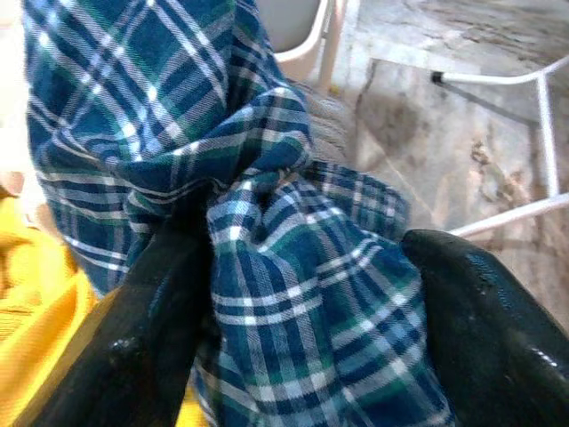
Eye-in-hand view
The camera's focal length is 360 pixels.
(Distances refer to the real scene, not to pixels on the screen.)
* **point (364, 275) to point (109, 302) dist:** 2 inches
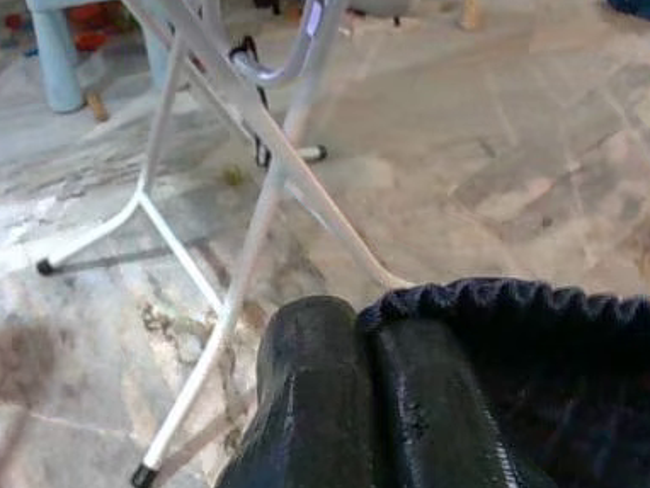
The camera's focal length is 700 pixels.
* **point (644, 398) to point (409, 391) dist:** 2 inches
